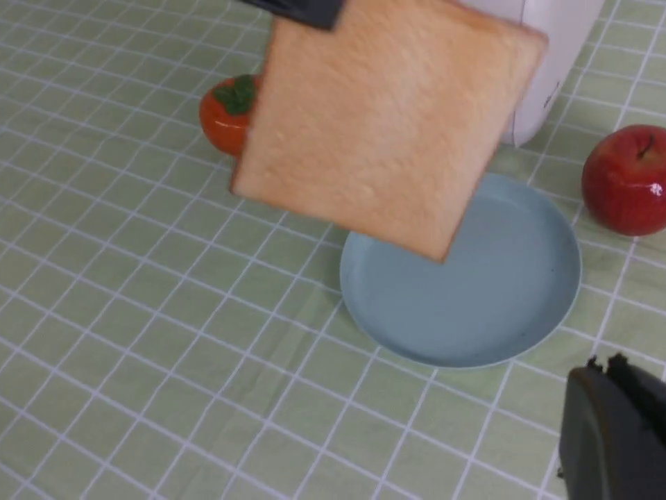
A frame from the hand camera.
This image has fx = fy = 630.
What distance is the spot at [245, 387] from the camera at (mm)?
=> The depth is 500 millimetres.
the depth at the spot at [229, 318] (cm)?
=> It's about 54.3 centimetres away.
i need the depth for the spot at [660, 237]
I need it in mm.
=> Its depth is about 488 millimetres.
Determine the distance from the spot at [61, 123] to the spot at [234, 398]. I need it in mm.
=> approx 449 millimetres
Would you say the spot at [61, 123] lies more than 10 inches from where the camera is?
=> yep
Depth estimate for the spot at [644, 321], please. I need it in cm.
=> The camera is 45.3 centimetres from the spot at [644, 321].
